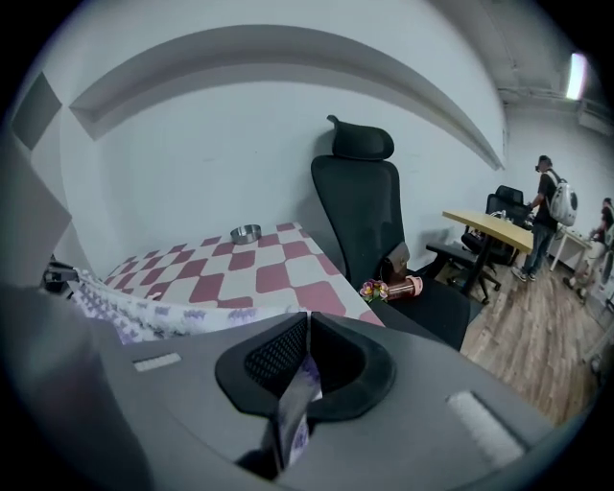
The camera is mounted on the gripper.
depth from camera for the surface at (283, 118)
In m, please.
0.442 m
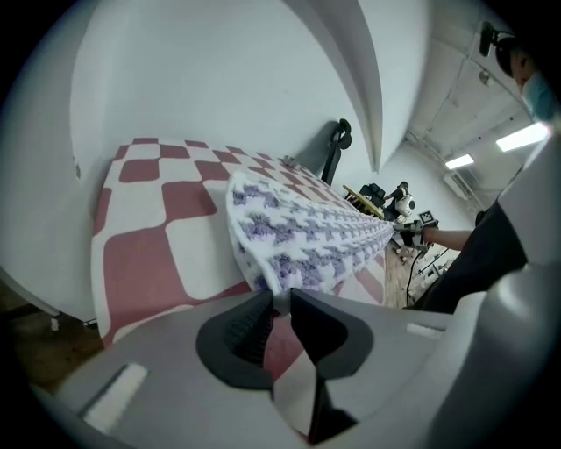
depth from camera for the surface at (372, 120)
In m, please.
0.946 m
